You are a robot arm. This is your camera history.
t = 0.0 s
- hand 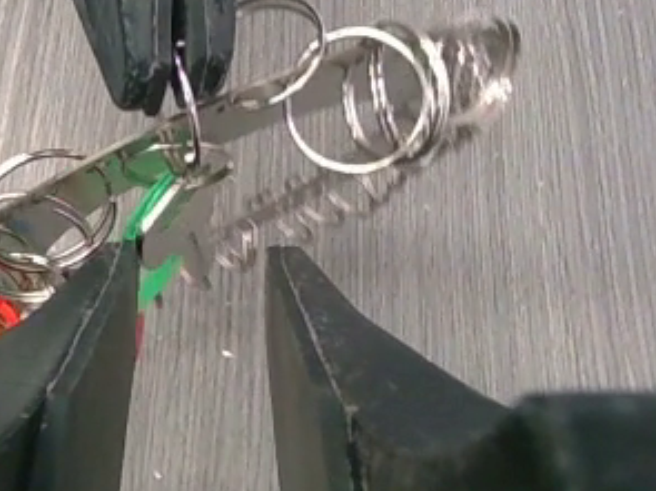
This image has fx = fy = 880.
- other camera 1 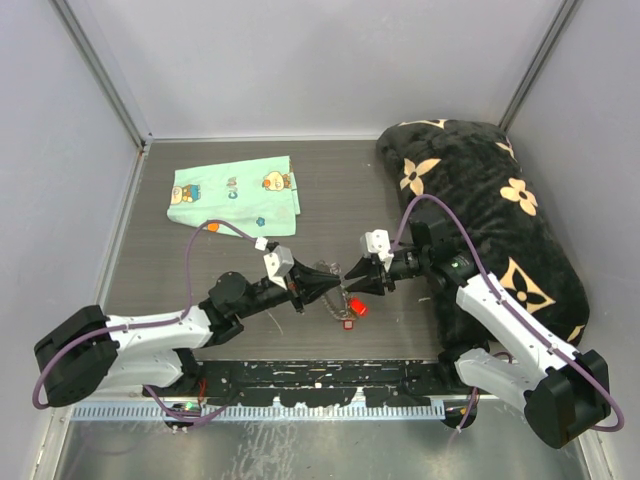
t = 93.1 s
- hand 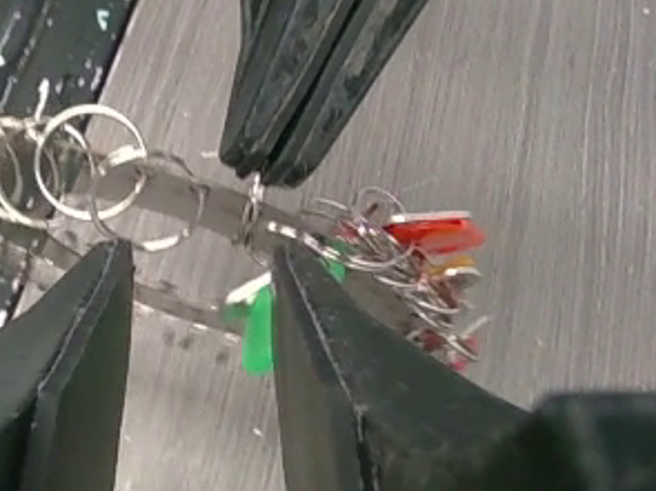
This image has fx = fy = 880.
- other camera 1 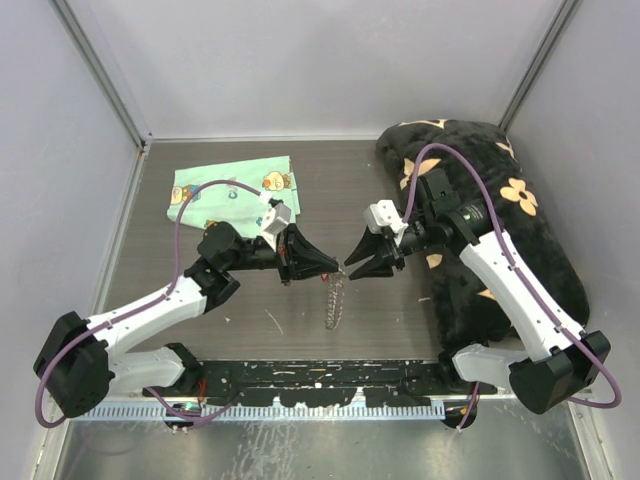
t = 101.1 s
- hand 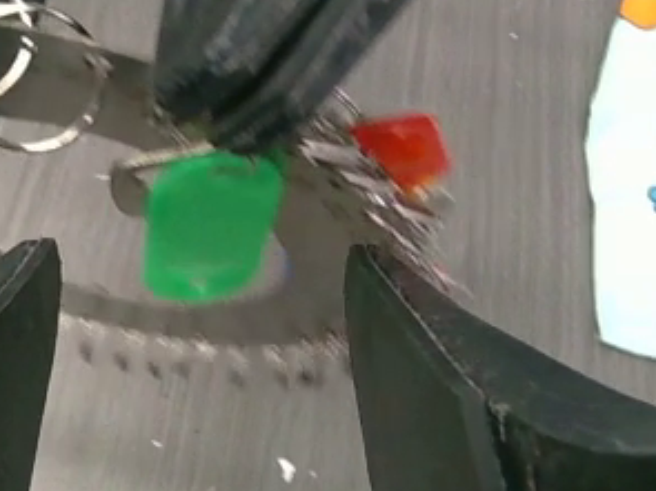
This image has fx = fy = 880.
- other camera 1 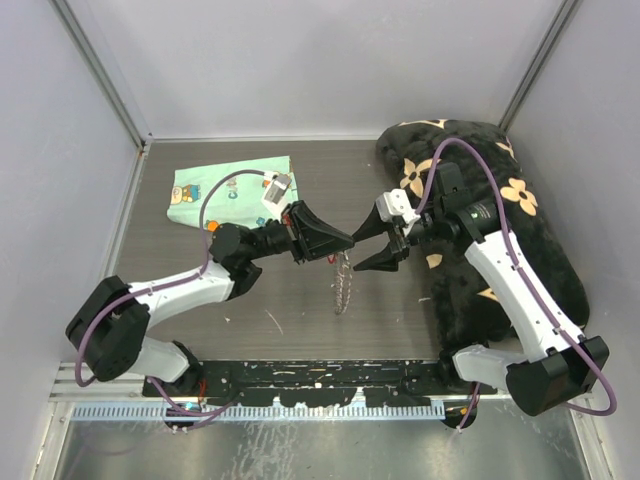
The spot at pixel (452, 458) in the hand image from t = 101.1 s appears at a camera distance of 9.2 cm.
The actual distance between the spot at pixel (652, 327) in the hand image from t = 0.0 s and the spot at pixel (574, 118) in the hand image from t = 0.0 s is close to 9.0 cm.
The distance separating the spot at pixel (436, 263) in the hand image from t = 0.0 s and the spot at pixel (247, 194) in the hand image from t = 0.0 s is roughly 7.9 cm.
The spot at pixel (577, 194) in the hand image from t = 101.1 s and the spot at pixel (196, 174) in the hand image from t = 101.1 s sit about 42.7 cm from each other.
